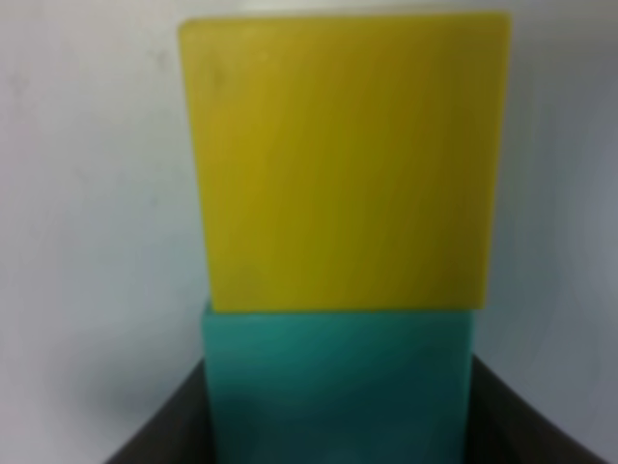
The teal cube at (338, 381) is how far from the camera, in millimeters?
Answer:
96
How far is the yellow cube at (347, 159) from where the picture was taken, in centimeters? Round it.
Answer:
8
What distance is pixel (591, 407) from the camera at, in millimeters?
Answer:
141
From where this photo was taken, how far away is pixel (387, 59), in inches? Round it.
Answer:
3
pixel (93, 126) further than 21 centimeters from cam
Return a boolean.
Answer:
False
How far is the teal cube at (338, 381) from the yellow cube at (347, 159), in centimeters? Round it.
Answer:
4
